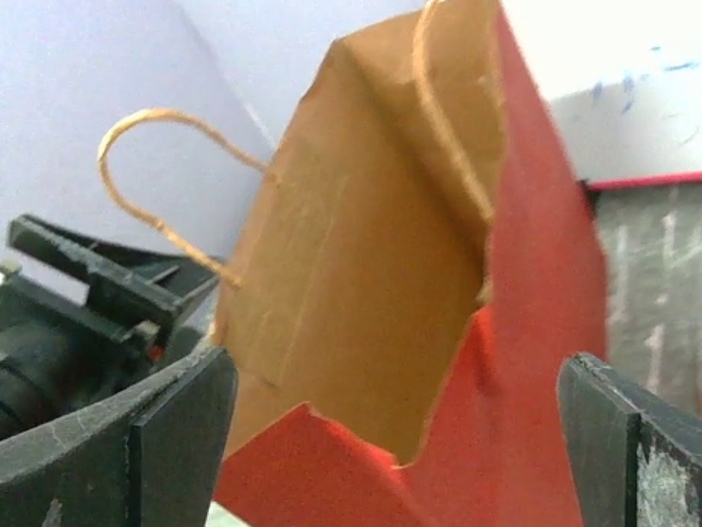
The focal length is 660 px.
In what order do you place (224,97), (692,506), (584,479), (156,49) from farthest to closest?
(224,97)
(156,49)
(584,479)
(692,506)

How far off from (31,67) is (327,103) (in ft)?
1.265

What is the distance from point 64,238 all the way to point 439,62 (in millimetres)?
246

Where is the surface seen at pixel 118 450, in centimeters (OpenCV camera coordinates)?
(-3.4, 2.7, 9.8)

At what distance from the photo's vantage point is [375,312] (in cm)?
43.5

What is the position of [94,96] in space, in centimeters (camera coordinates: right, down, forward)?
(-26.5, -17.3, 71.9)

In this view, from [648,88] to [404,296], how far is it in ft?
0.890

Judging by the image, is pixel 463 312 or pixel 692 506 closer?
pixel 692 506

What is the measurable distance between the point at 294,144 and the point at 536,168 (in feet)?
0.467

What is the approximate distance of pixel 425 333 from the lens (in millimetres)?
493

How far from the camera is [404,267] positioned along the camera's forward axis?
476 mm

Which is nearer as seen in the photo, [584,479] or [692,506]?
[692,506]

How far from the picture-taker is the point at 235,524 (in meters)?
0.570

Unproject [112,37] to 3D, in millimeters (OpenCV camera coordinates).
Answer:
(-253, -242, 740)

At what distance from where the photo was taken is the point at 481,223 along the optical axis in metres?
0.544

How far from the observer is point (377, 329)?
17.04 inches

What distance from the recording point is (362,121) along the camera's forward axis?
1.503 feet

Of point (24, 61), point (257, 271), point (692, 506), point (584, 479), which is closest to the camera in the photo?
point (692, 506)

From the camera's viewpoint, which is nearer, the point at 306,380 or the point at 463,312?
the point at 306,380

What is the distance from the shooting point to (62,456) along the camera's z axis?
0.298 feet

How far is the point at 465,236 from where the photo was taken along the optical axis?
0.565 m

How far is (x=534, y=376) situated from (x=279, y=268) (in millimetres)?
150
